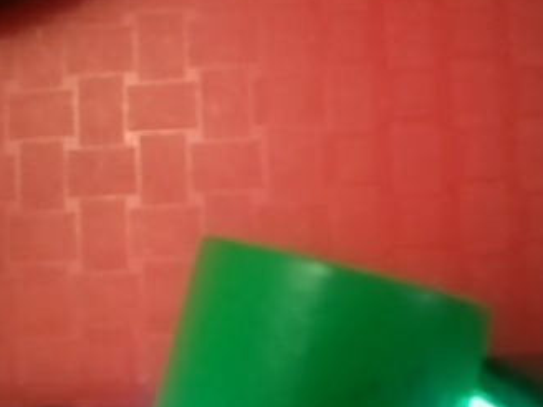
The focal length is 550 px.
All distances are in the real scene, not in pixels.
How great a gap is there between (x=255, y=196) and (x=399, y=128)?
0.021 metres

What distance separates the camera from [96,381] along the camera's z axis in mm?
73

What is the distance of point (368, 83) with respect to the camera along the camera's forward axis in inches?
2.96

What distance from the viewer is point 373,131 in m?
0.075

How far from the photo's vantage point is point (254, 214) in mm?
74

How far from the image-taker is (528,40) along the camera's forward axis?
0.075 m

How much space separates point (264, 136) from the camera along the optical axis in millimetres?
75

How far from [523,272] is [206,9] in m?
0.056

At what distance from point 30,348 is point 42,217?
0.018m

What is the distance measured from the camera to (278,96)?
76 millimetres

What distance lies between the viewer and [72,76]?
7.7 cm

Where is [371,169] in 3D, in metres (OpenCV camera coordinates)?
(0.013, -0.005, 0.074)

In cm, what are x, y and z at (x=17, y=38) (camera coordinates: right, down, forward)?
(-3.6, -2.4, 7.8)

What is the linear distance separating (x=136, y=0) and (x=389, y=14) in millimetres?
35

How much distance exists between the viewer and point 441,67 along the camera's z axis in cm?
7.5

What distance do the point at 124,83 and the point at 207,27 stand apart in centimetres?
1.4

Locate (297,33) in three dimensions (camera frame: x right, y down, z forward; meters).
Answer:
(0.003, -0.023, 0.076)

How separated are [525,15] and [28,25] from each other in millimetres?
69
